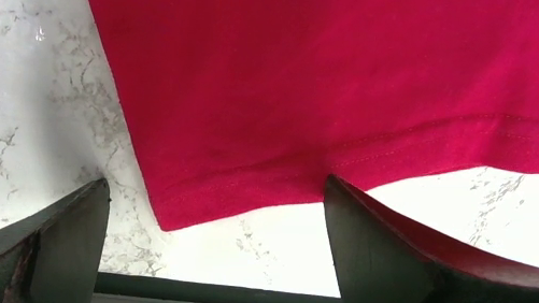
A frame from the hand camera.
To grasp the red cloth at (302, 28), the jaws have to slide right.
In the pointing direction, the distance still to close between the jaws and the red cloth is 1.0 in.
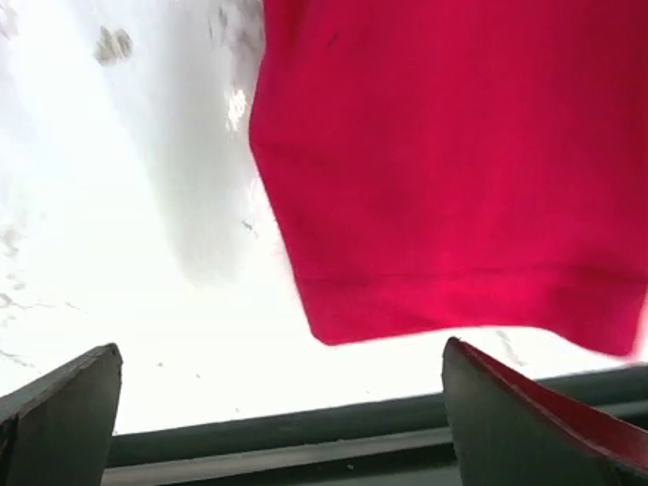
To grasp the red cloth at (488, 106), the jaws have to slide right.
In the pointing direction, the distance still to close between the jaws and the red cloth is 1.8 in.
